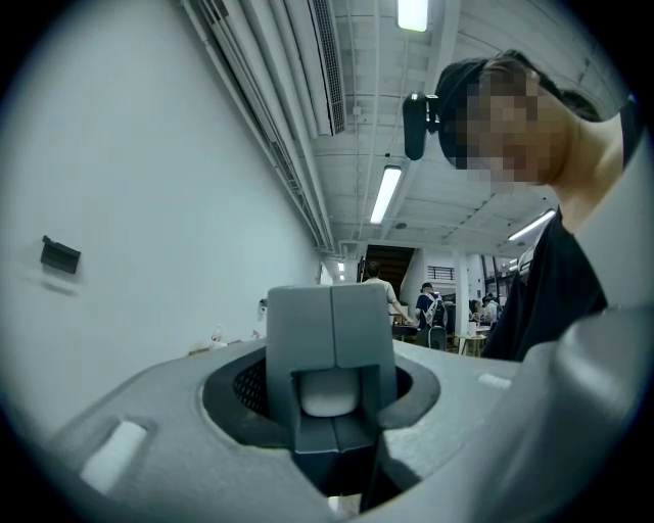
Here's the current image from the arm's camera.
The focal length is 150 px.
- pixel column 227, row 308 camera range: 1.157 m.
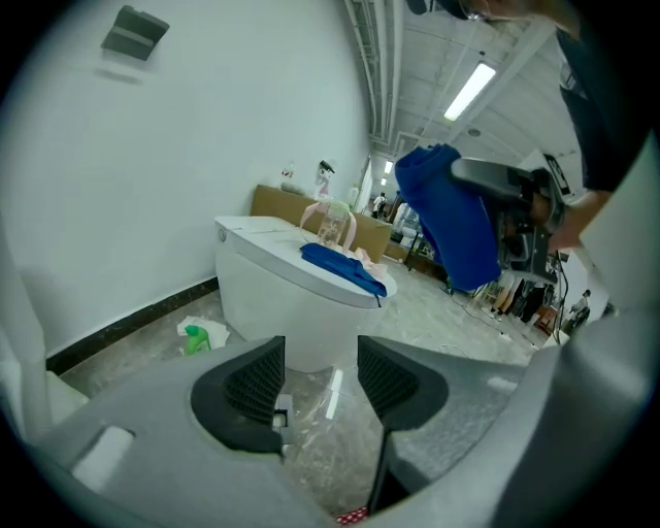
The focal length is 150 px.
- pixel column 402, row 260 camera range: 3.127 m.
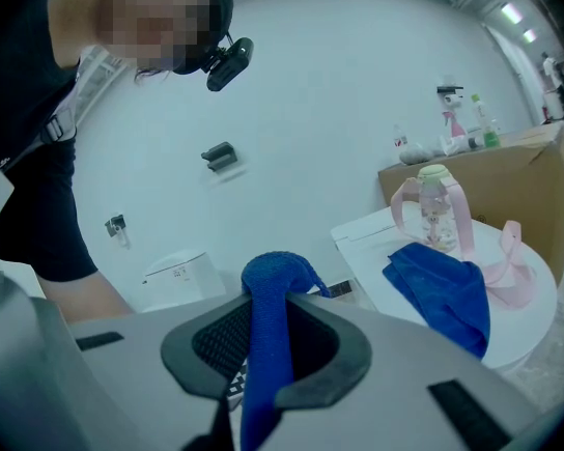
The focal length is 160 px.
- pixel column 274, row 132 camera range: 0.797 m.
